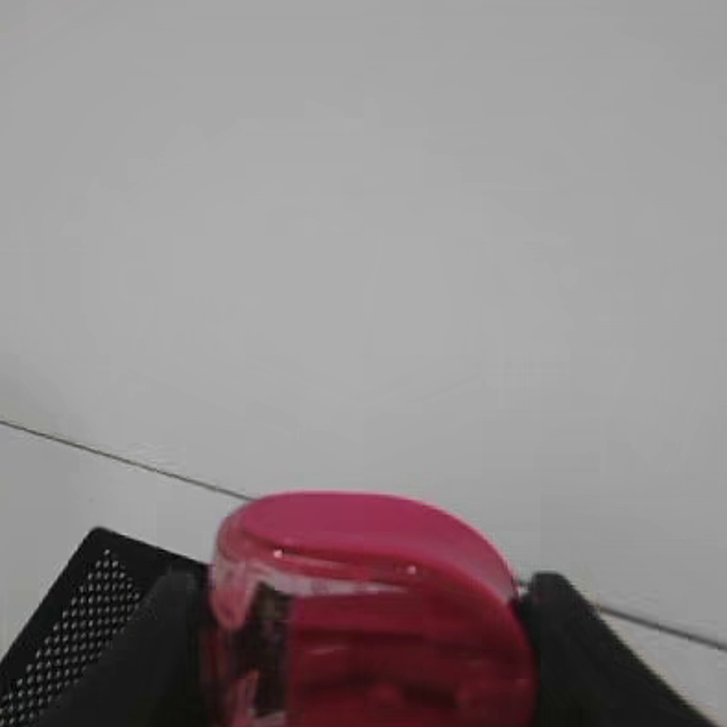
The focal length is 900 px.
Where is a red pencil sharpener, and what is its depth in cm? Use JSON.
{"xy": [369, 650], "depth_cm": 10.5}
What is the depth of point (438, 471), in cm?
33.9
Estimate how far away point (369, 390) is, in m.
0.367
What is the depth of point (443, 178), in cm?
45.1
